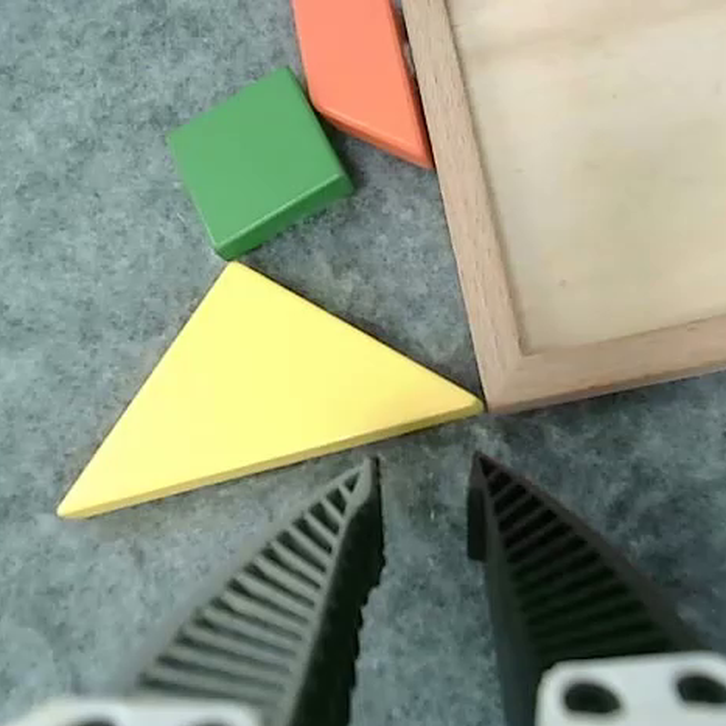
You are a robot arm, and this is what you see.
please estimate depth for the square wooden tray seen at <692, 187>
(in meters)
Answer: Looks like 0.155 meters.
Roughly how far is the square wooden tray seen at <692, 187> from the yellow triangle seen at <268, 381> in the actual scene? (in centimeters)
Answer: About 10.1 centimeters, straight-line.
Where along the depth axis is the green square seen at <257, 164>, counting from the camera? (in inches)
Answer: It's roughly 6.4 inches from the lens.
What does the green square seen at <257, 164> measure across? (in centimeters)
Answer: 3.4 centimeters or so.
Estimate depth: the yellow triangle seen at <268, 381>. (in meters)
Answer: Maybe 0.150 meters.
